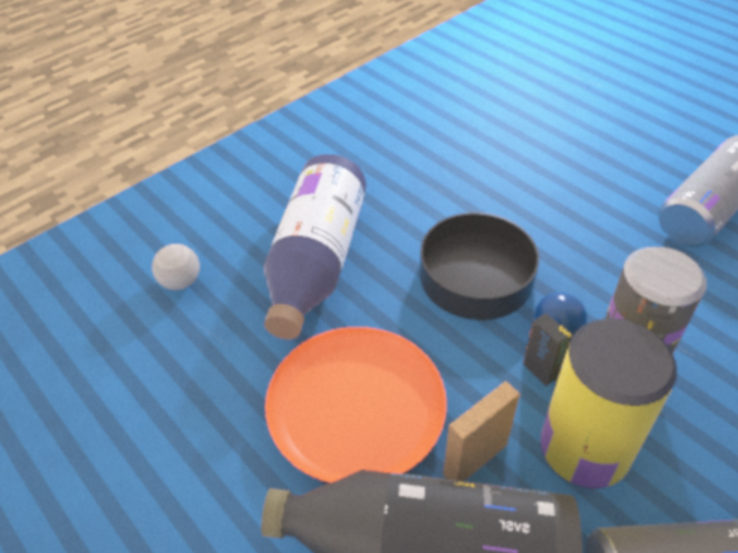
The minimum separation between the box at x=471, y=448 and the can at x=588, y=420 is 0.025 m.
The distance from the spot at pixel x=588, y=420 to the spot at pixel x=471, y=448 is 0.082 m.
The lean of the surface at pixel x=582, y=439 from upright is 0°.
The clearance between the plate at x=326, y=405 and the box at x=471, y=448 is 0.015 m.
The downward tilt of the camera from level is 49°.
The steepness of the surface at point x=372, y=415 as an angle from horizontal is 0°.
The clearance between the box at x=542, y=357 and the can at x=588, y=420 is 0.025 m.
